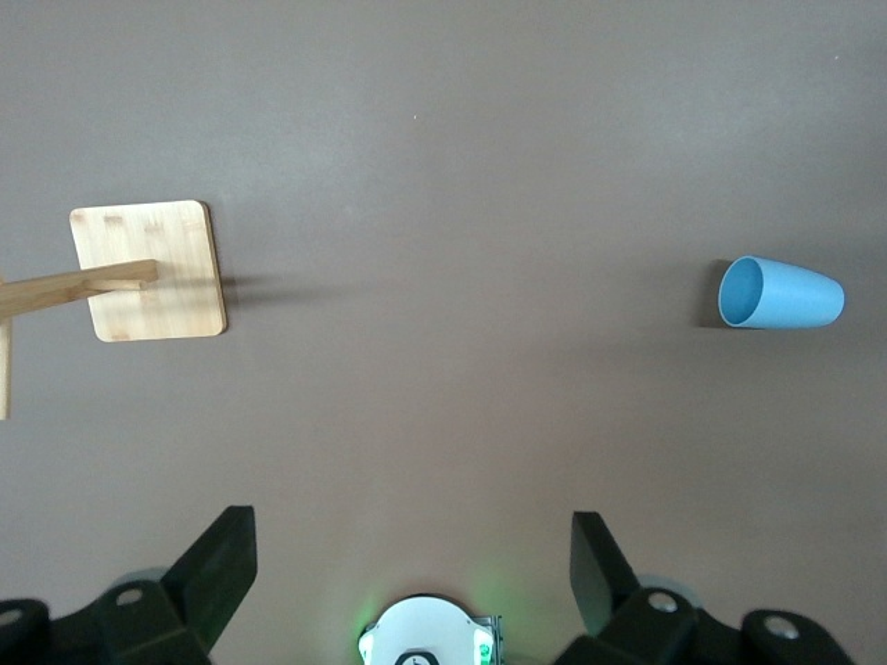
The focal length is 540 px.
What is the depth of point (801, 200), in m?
0.61
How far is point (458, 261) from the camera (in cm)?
63.4
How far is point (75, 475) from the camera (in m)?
0.71
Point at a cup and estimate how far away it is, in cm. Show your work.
Position in the image: (782, 294)
Opposite edges: (780, 262), (780, 329)
Apparent size = 329 - 262 = 67 px
Actual size ~ 7.2 cm
Depth = focal length * actual size / apparent size = 540 * 7.2 / 67 = 58.0 cm
